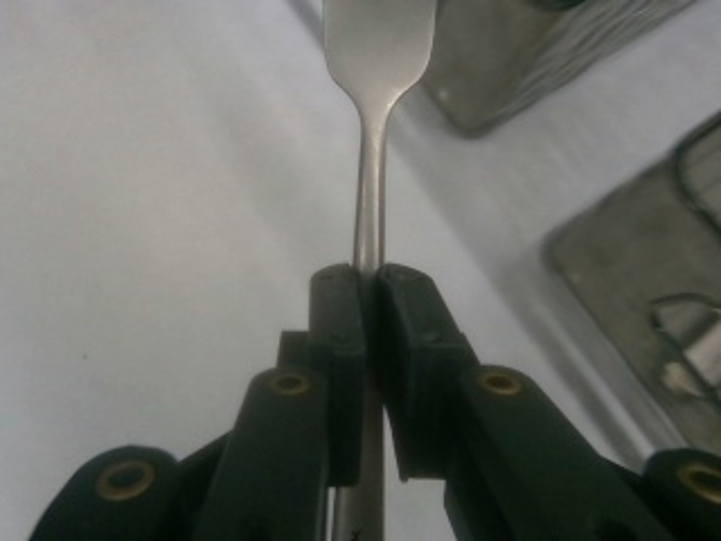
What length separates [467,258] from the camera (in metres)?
0.191

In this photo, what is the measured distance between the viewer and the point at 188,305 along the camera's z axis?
0.182 meters

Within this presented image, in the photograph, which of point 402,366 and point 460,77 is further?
point 460,77

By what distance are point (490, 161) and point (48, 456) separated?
20.1 centimetres

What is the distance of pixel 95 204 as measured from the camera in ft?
0.611

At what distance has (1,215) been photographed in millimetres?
183

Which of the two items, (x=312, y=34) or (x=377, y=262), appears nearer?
(x=377, y=262)

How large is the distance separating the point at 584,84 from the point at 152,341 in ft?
0.658

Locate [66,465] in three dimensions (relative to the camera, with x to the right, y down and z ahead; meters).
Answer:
(-0.107, 0.071, 0.169)

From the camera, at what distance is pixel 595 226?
0.156 metres

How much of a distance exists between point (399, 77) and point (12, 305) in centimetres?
17.3

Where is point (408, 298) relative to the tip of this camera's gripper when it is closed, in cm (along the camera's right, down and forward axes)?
(0.8, -0.2, -3.0)

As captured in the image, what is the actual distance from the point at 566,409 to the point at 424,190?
0.096 metres

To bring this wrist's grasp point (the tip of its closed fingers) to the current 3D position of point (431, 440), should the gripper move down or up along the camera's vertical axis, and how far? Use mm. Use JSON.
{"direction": "down", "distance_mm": 19}

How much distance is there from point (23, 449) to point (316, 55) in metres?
0.190

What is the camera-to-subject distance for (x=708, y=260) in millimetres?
121

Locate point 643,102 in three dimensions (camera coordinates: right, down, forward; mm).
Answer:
(114, -68, 207)

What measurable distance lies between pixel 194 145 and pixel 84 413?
11.1cm

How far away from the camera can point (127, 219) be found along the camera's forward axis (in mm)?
186

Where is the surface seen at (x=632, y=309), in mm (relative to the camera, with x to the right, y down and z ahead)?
(86, 13, 163)

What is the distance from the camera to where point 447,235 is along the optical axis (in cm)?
19.2

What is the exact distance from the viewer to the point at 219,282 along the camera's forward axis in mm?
184

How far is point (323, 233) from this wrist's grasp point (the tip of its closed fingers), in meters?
0.081

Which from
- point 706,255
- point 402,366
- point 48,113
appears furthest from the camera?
point 48,113

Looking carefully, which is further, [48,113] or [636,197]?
[48,113]

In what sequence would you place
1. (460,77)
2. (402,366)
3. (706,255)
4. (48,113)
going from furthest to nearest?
(48,113), (460,77), (706,255), (402,366)

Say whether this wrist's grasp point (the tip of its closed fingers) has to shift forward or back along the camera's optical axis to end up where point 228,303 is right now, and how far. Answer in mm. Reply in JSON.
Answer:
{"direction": "forward", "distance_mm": 70}
